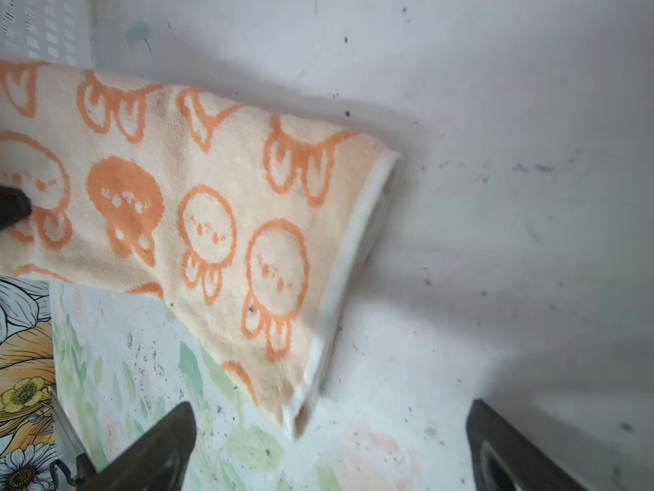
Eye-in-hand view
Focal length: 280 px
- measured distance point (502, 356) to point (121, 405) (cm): 40
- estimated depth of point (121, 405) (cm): 32
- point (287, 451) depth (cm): 16
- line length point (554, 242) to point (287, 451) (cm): 17
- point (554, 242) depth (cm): 8
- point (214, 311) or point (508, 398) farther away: point (214, 311)
